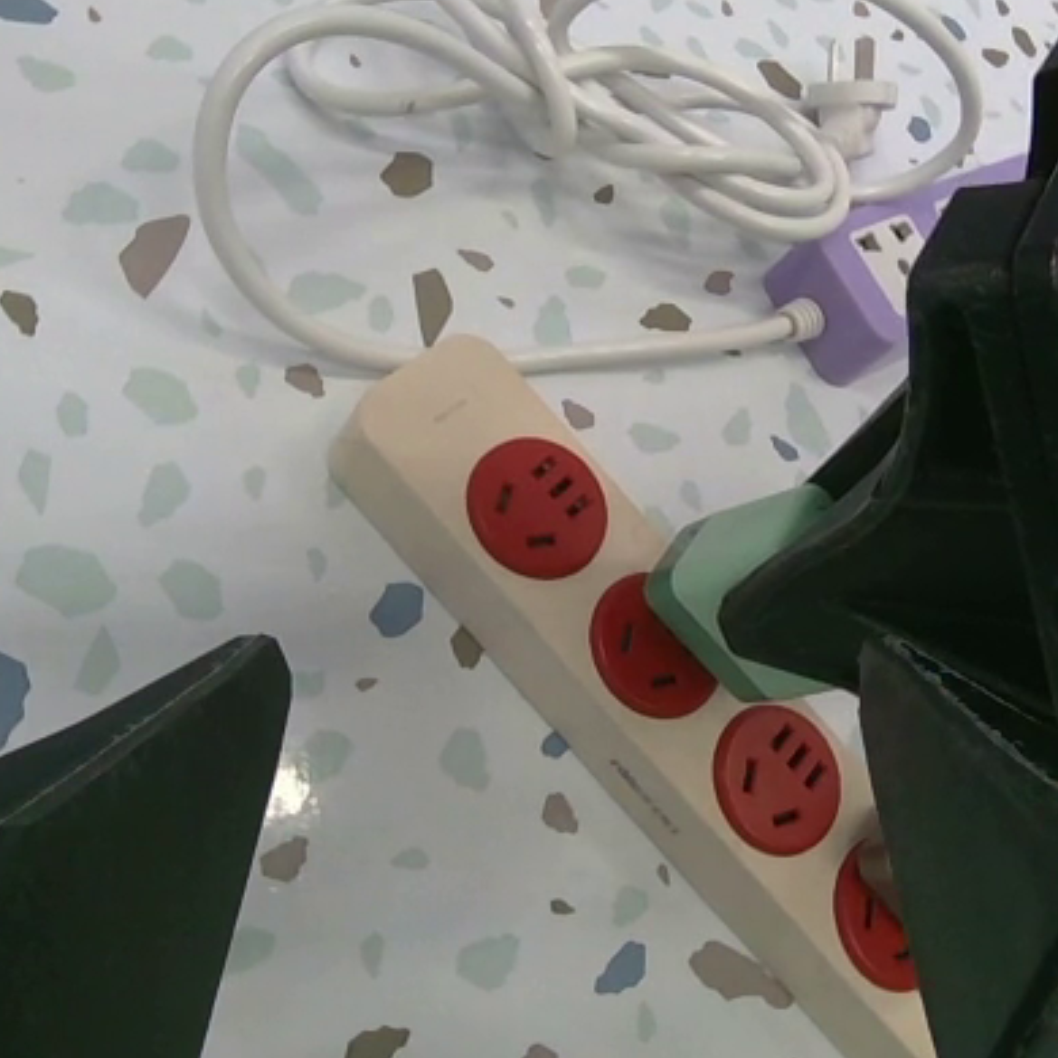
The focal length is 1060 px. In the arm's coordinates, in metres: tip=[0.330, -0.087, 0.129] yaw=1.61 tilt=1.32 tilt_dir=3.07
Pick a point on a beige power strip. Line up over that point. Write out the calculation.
Beige power strip: pixel (408, 451)
Spot straight below the gripper: (371, 796)
Offset right in the picture ≈ -0.006 m (as if seen from straight overhead; perspective puts the point's pixel right of the landing spot)
Offset up in the picture ≈ 0.074 m
Picture right, in the arm's axes = (cos(yaw), sin(yaw)) = (cos(1.61), sin(1.61)) = (-0.039, 0.999)
Picture up, in the arm's axes = (-sin(yaw), cos(yaw)) = (-0.999, -0.039)
Move = offset right × picture right + offset up × picture up = -0.006 × (-0.039, 0.999) + 0.074 × (-0.999, -0.039) = (-0.074, -0.009) m
New position = tip + move = (0.330, -0.087) + (-0.074, -0.009) = (0.256, -0.096) m
Distance to move = √((-0.074)² + (-0.009)²) = 0.075 m
Already lined up (within 0.02 m)? 0.075 ≥ 0.02, so no
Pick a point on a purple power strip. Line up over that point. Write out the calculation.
Purple power strip: pixel (831, 272)
Spot straight below the gripper: (371, 796)
Offset right in the picture ≈ 0.125 m
Offset up in the picture ≈ 0.170 m
Picture right, in the arm's axes = (cos(yaw), sin(yaw)) = (cos(1.61), sin(1.61)) = (-0.039, 0.999)
Picture up, in the arm's axes = (-sin(yaw), cos(yaw)) = (-0.999, -0.039)
Move = offset right × picture right + offset up × picture up = 0.125 × (-0.039, 0.999) + 0.170 × (-0.999, -0.039) = (-0.175, 0.118) m
New position = tip + move = (0.330, -0.087) + (-0.175, 0.118) = (0.155, 0.031) m
Distance to move = √((-0.175)² + 0.118²) = 0.211 m
Already lined up (within 0.02 m)? 0.211 ≥ 0.02, so no
